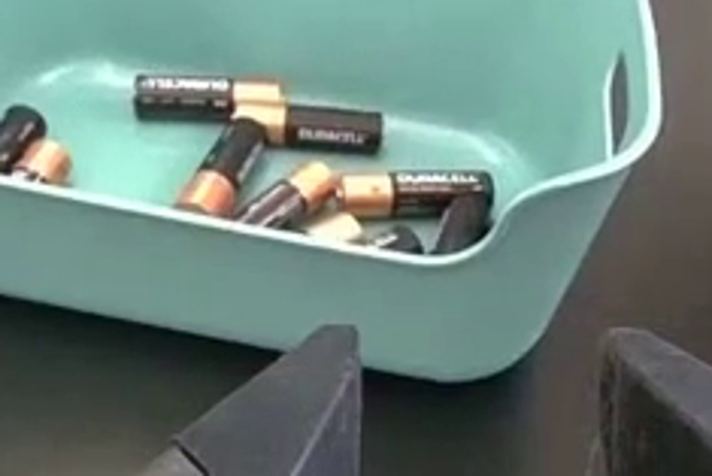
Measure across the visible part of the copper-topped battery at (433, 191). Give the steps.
True size ≈ 5.0 cm
Opposite edges: (340, 198), (491, 188)
Size in the image = √((491 - 340)² + (198 - 188)²) = 151 px
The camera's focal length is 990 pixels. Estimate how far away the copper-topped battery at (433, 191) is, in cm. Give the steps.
Distance from the camera = focal length × true size / size in the image = 990 × 5.0 / 151 = 32.8 cm
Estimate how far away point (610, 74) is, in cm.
28.8
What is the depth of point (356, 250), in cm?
23.8
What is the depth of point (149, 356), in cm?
28.1
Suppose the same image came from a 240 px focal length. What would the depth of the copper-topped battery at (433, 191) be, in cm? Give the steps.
Distance from the camera = focal length × true size / size in the image = 240 × 5.0 / 151 = 7.9 cm
